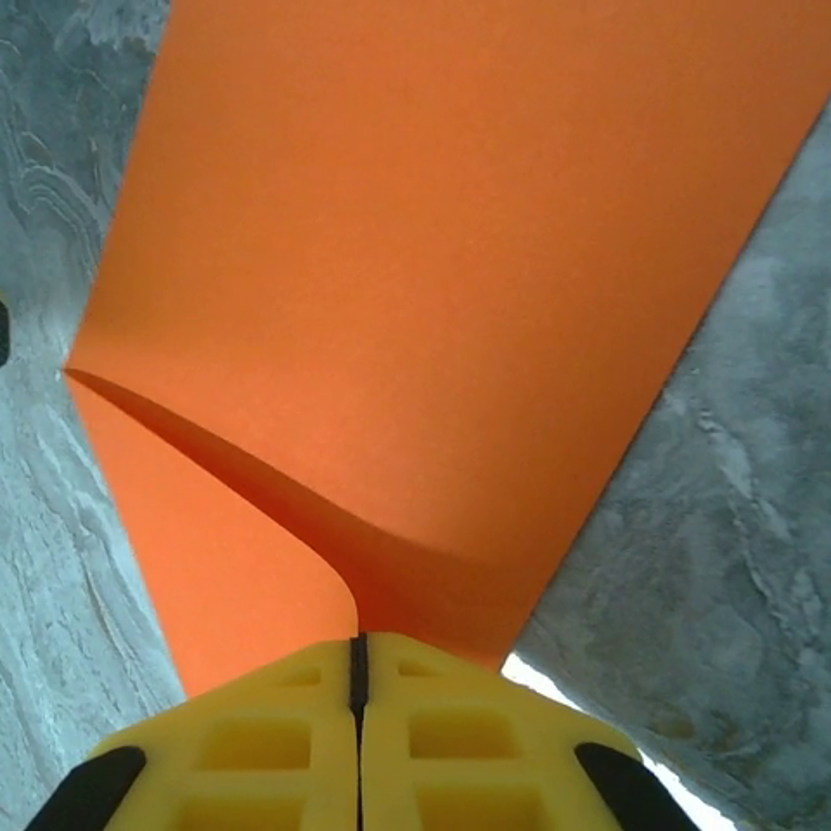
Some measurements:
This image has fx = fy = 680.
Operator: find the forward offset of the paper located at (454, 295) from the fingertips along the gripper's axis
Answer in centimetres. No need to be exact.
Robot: 3cm
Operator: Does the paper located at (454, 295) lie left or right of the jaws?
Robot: Right
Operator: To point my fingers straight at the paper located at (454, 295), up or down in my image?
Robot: Up
